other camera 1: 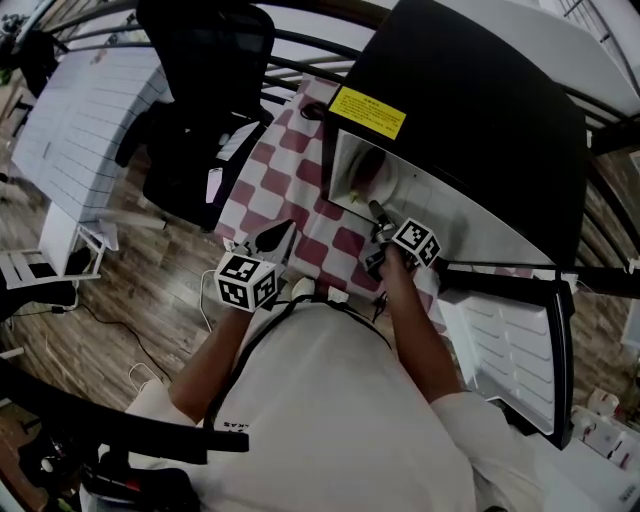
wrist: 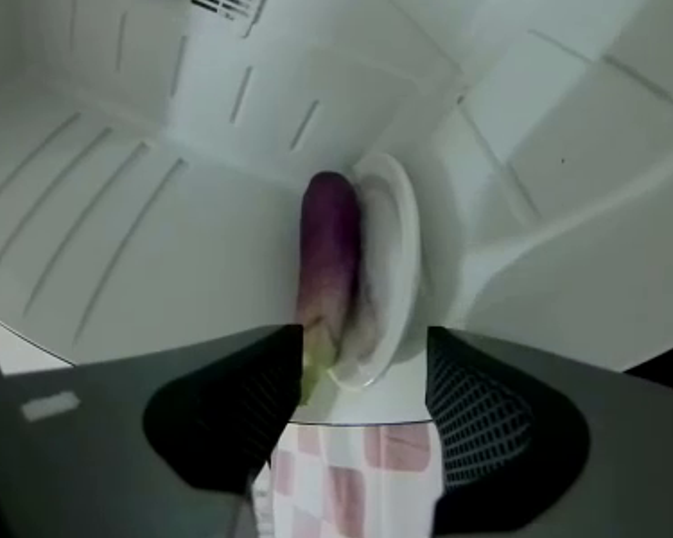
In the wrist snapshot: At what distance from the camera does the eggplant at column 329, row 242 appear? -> 19.6 centimeters
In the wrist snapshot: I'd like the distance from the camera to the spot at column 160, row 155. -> 21.8 centimeters
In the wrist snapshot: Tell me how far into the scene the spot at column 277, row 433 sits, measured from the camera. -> 9.5 centimeters
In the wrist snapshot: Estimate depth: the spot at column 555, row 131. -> 8.8 centimeters
